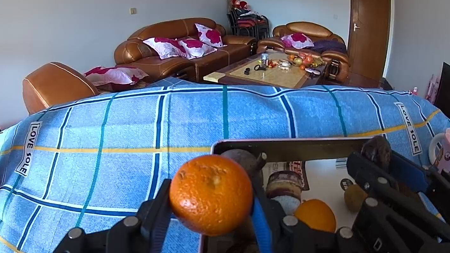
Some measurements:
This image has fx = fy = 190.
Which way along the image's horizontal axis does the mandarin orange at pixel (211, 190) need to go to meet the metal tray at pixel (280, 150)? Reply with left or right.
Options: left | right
right
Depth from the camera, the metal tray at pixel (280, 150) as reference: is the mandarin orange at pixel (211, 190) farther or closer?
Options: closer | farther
closer
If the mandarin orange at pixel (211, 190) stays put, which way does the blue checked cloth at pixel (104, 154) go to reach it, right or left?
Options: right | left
right
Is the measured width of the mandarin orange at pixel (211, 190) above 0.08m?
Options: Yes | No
No
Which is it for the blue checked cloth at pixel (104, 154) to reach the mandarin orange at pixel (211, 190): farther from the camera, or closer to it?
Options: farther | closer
closer
